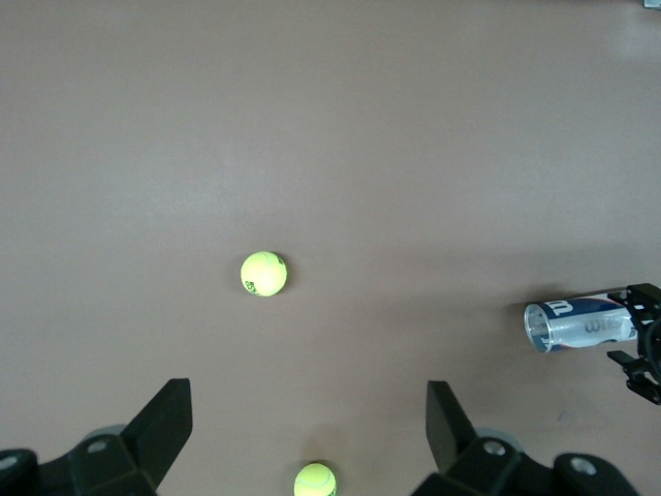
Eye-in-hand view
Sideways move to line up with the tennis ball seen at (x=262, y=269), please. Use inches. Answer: 3.7 in left.
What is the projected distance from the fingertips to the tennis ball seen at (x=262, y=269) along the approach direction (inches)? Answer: ~16.6 in.
